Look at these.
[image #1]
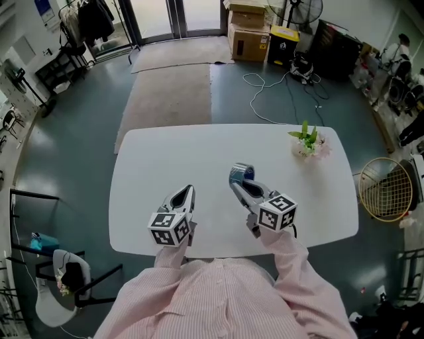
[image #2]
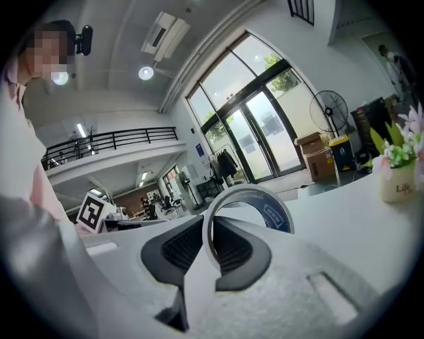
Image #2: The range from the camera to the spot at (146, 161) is 392 cm.
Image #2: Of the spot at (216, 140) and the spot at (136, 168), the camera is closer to the spot at (216, 140).
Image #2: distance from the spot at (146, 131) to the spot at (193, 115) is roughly 199 cm
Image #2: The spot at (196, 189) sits 394 cm from the camera.
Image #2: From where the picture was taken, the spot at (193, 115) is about 371 cm away.
